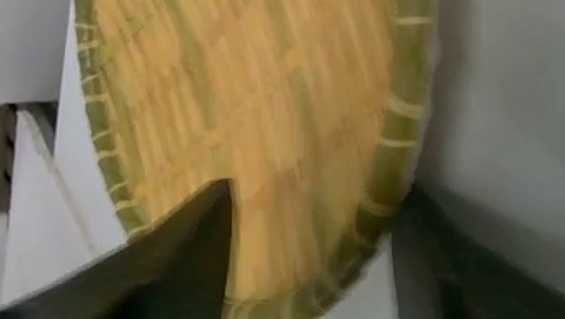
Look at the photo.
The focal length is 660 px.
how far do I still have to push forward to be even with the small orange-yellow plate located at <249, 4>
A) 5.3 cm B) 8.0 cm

A) 5.3 cm

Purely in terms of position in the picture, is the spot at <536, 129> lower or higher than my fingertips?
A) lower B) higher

B) higher

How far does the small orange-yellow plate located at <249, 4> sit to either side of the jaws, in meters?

left: 0.017 m

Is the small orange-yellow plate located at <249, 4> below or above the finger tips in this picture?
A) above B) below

A) above

